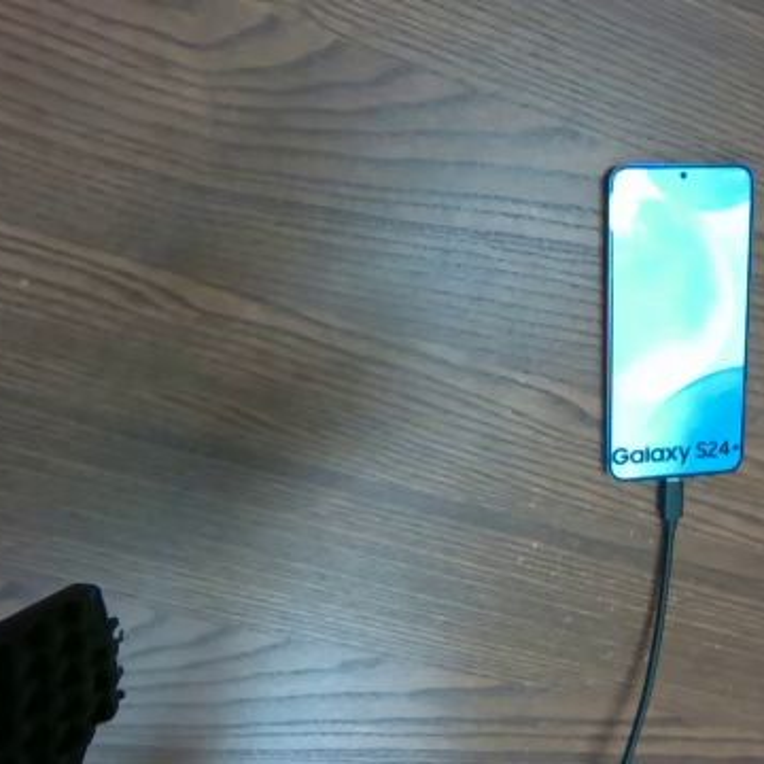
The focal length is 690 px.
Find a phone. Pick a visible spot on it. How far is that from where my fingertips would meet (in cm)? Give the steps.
Where the fingertips would meet: pixel (437, 627), depth ≈ 9.5 cm
Phone: pixel (682, 204), depth ≈ 33.5 cm
Ahead = object depth - fingertip depth = 33.5 - 9.5 = 24.0 cm
Right of the fingertips ≈ 11.6 cm
Down from the fingertips ≈ -12.1 cm
Total distance = √(ahead² + right² + down²) = √(24.0² + 11.6² + (-12.1)²) = 29.3 cm
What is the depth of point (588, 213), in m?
0.337
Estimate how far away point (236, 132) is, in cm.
30.6
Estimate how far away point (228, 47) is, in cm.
30.0
